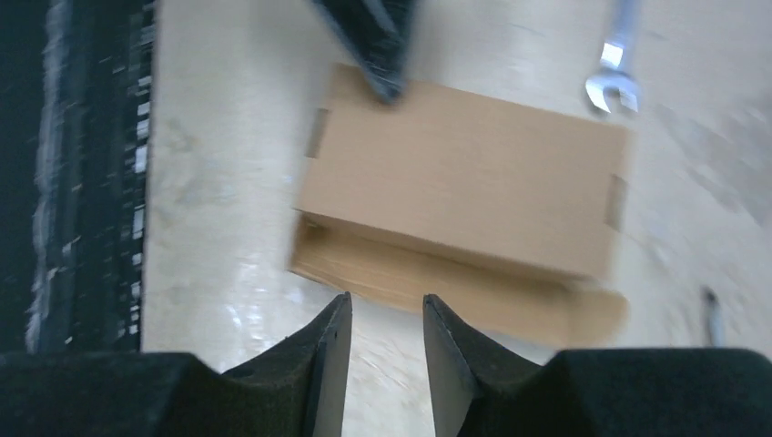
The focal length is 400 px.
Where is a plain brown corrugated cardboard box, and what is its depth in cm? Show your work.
Location: (459, 202)
Edge pixels: (307, 172), (613, 242)
Apparent size = sqrt((613 - 307)**2 + (242 - 172)**2) = 314 px
Physical size ~ 17.7 cm
Depth = focal length * physical size / apparent size = 400 * 17.7 / 314 = 22.5 cm
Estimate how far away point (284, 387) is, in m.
0.06
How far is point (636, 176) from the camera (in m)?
0.28
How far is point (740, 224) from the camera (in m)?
0.28
